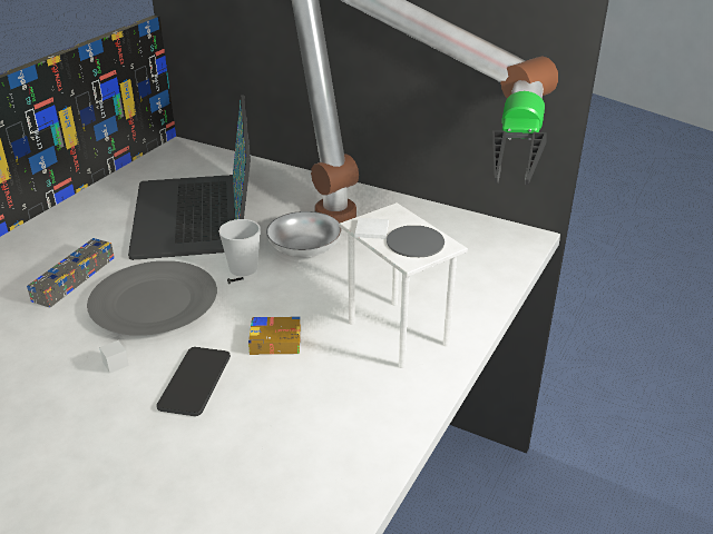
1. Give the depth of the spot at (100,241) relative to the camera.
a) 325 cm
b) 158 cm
b) 158 cm
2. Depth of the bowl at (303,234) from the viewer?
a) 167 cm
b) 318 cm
a) 167 cm
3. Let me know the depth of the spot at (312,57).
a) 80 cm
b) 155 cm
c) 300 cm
b) 155 cm
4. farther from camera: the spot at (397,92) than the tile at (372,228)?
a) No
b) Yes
b) Yes
